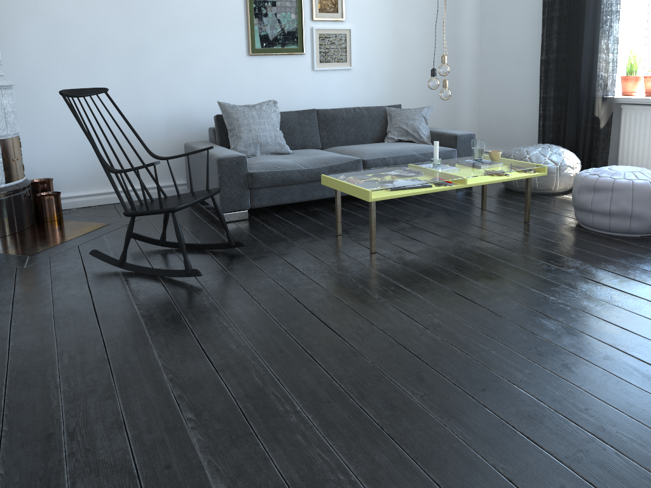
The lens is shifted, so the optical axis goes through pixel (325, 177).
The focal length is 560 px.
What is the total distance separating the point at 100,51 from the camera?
4543 millimetres

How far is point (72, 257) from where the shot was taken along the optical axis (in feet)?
11.1

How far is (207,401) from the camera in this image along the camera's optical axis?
1867 millimetres

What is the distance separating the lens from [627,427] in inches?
66.1

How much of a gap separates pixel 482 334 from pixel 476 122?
4.52 m

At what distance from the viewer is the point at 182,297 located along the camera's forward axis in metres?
2.74

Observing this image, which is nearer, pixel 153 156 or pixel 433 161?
pixel 153 156

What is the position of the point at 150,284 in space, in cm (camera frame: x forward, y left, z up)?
(292, 91, -56)

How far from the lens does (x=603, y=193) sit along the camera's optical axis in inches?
139

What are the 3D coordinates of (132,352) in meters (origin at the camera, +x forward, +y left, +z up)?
(2.21, 0.76, -0.69)

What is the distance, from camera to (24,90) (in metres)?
4.34

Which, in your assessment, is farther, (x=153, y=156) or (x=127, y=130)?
(x=127, y=130)

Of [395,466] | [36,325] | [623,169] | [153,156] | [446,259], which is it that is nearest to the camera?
[395,466]

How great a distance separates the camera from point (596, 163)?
195 inches

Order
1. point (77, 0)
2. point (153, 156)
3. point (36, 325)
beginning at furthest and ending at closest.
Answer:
point (77, 0) → point (153, 156) → point (36, 325)

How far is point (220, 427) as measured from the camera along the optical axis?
67.9 inches

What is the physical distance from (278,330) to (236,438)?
0.71 metres

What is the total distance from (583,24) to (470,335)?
3760 millimetres

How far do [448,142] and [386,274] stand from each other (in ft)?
7.62

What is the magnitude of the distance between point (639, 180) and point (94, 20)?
4.13m

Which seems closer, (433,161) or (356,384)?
(356,384)

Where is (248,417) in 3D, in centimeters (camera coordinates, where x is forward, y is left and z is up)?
(177, 24, -76)

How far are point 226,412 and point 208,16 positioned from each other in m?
3.84
